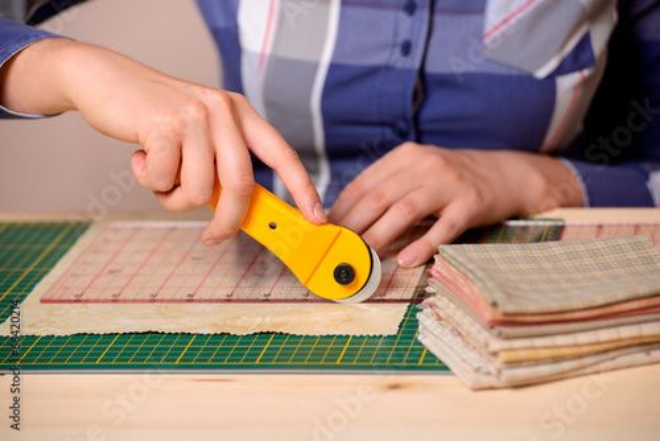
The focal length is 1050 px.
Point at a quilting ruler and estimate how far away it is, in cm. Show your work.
Location: (199, 270)
Opposite edges: (70, 267), (421, 272)
Span in the image = sqrt((421 - 70)^2 + (272 - 267)^2) = 351 px
True span ≈ 25.5 cm
Distance = focal length * true span / span in the image = 1050 * 25.5 / 351 = 76.3 cm
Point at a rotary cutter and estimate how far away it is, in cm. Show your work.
Location: (313, 248)
Opposite edges: (217, 188), (375, 289)
Span in the image = sqrt((375 - 217)^2 + (289 - 188)^2) = 188 px
True span ≈ 12.4 cm
Distance = focal length * true span / span in the image = 1050 * 12.4 / 188 = 69.3 cm
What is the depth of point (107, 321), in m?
0.691
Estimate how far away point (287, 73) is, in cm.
90.5
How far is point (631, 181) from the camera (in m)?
0.940
